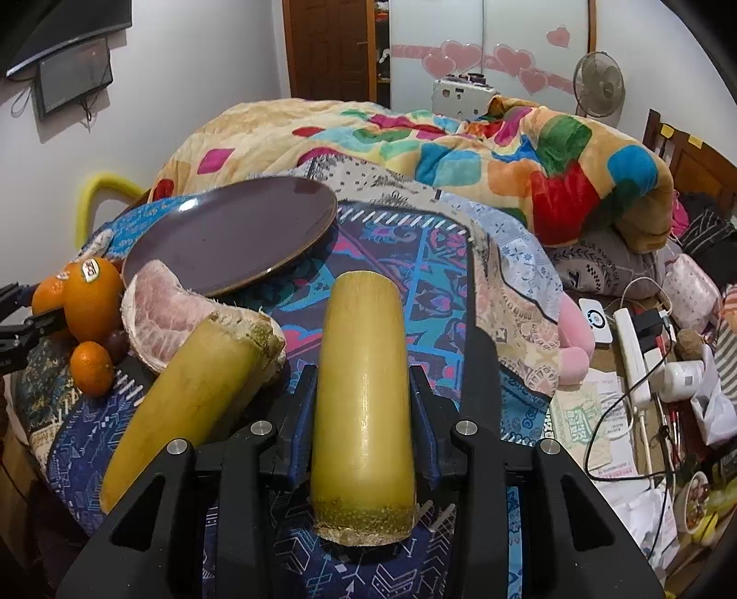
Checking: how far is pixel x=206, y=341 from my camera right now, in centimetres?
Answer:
9.1 cm
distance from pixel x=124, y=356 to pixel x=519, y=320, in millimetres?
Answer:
418 mm
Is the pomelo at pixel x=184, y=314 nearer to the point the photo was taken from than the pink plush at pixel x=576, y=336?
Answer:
yes
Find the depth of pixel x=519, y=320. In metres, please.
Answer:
0.336 m
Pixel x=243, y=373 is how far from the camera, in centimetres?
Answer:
9.2 cm
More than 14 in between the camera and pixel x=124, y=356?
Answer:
no
